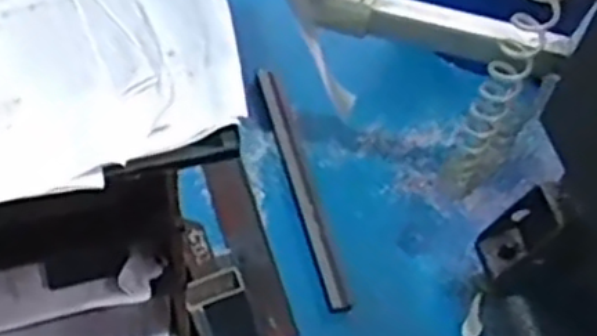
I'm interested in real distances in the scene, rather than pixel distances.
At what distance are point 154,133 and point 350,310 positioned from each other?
2.947ft

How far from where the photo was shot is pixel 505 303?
5.749ft

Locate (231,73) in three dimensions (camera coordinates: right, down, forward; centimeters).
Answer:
(-7.5, -10.5, 95.1)

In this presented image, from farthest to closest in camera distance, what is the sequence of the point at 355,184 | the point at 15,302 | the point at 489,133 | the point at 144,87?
the point at 355,184 → the point at 489,133 → the point at 15,302 → the point at 144,87

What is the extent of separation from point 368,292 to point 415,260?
0.435 feet

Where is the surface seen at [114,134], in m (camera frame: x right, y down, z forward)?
(-0.198, -0.036, 0.903)

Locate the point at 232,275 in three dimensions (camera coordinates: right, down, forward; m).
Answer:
(-0.115, 0.188, 1.474)

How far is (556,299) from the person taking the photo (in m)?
1.65

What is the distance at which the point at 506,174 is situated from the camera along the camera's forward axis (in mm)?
1891

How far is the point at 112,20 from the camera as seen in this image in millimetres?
1004

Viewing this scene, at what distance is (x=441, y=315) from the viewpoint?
5.659 feet

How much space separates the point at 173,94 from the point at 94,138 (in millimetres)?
101

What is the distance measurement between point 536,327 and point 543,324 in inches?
0.63

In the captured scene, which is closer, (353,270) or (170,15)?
(170,15)

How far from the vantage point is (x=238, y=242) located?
5.774 feet

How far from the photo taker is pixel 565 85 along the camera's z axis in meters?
1.38

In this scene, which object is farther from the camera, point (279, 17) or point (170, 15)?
point (279, 17)

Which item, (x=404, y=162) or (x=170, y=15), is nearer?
(x=170, y=15)

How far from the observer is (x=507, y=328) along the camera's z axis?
171.5cm

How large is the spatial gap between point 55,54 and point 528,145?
4.259 ft

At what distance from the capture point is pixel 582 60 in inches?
52.13

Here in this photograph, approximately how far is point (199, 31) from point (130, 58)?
0.09m

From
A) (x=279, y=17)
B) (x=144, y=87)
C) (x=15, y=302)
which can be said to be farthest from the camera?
(x=279, y=17)
